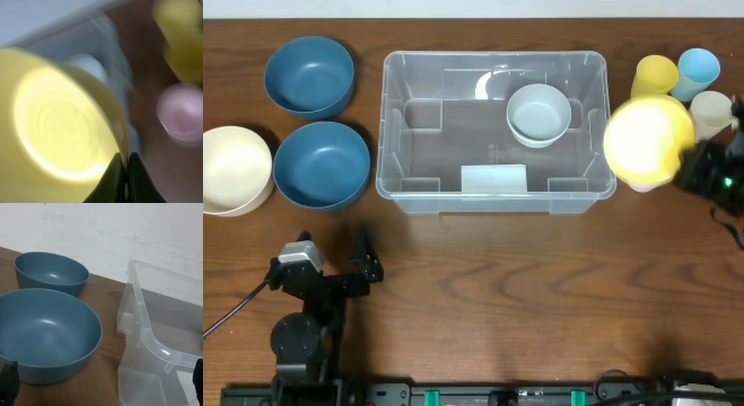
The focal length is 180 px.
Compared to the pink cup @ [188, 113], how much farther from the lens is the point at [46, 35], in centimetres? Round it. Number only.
31
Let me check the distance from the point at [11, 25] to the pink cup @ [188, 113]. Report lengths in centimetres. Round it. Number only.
56
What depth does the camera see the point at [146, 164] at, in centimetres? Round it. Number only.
34
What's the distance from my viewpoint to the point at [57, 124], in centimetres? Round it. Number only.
14
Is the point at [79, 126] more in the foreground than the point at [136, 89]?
yep
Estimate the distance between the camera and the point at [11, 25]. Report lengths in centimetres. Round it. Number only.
58
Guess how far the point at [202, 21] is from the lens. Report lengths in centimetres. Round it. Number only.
30
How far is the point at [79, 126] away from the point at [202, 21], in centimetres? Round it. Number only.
30
